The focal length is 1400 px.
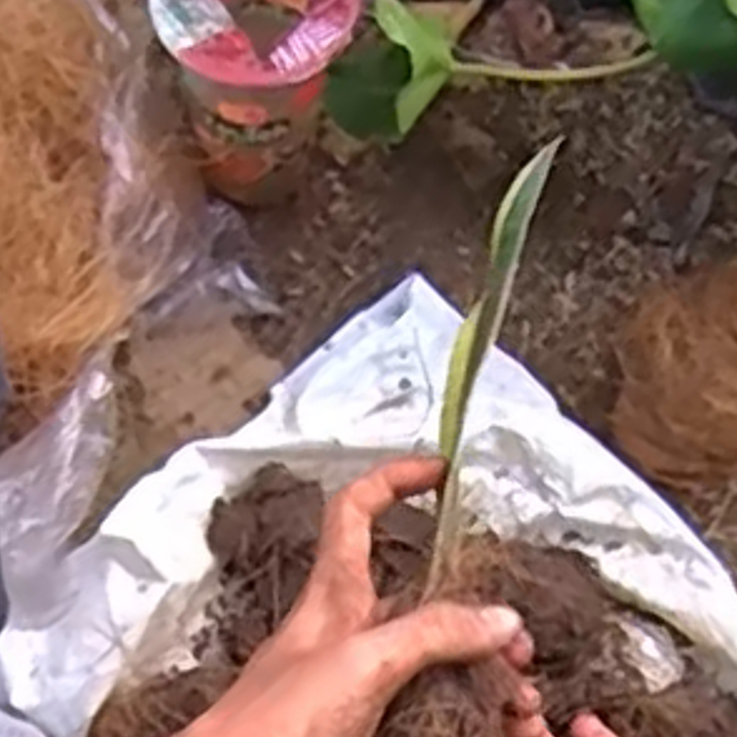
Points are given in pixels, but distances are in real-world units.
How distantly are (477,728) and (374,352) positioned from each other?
0.871ft

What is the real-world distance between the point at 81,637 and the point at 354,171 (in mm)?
291

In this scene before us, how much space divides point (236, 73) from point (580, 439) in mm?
243

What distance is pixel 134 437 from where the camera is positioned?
707mm

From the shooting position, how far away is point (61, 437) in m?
0.612

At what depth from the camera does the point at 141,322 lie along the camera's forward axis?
0.709 m

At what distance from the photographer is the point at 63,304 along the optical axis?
1.835 ft

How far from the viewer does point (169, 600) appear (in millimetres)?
645

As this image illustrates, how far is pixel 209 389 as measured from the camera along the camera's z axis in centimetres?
71.8

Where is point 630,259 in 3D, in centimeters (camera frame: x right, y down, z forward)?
(14.1, -5.9, 76.3)

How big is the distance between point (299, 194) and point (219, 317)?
86 millimetres

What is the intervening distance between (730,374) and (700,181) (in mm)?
151

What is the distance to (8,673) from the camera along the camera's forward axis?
65.4 centimetres

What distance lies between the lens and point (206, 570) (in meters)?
0.668

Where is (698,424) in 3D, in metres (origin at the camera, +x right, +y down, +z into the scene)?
(0.154, 0.026, 0.665)

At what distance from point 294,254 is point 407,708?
345 mm

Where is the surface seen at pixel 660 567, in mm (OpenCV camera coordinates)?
(140, 96, 685)

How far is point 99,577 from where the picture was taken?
2.081 ft
